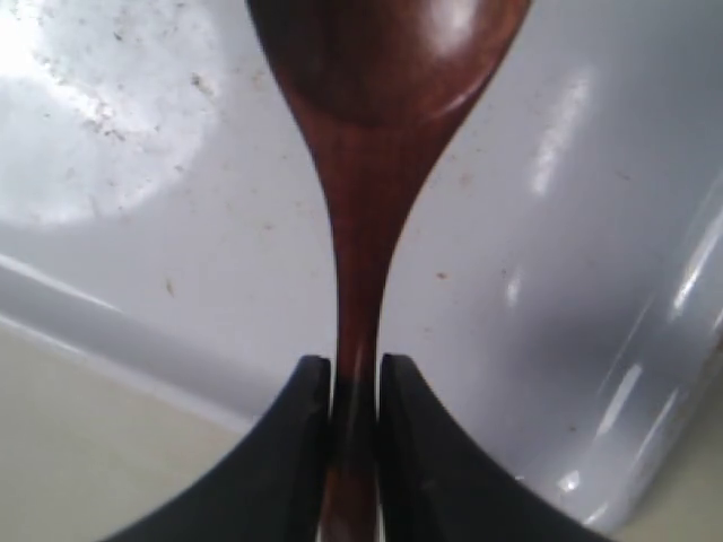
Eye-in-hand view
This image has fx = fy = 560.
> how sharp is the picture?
a bit soft and blurry
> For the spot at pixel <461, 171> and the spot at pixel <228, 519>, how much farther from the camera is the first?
Around 9.1 cm.
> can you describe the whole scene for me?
a dark reddish-brown spoon runs down the middle of the view, with its handle between two black gripper fingers at the bottom. behind it is a shiny white tray-like container with small brown specks scattered on it. a plain beige surface shows at the lower edge.
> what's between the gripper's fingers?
the gripper has the handle of a dark reddish-brown spoon between its black fingers.
